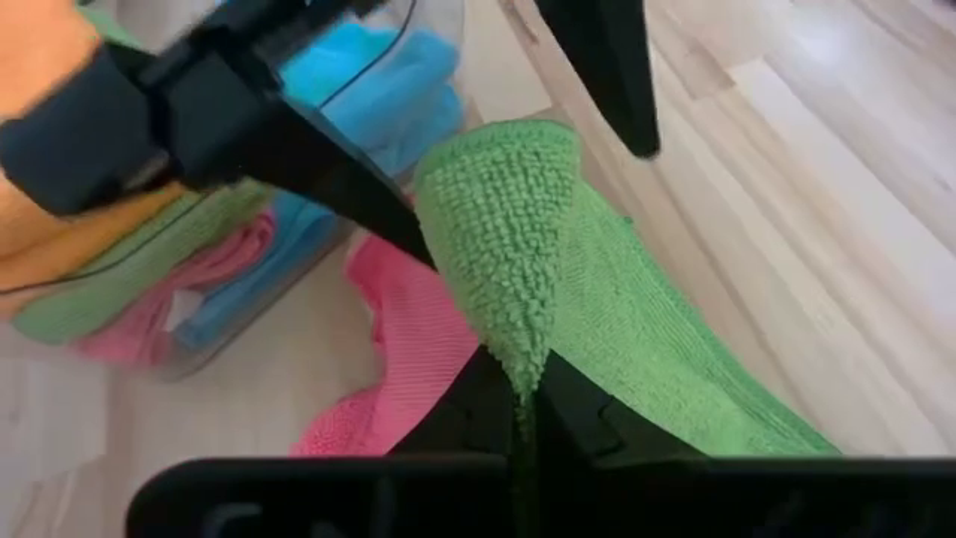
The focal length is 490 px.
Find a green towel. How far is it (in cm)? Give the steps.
Position in the image: (67, 314)
Edges: (127, 236), (158, 280)
Apparent size = √((158 − 127)² + (280 − 236)²) = 54 px
Actual size ≈ 2.0 cm
Distance = focal length × actual size / apparent size = 490 × 2.0 / 54 = 18.1 cm
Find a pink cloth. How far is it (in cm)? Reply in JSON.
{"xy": [426, 342], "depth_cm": 20.2}
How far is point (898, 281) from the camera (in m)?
0.211
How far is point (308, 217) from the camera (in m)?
0.236
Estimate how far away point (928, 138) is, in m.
0.239
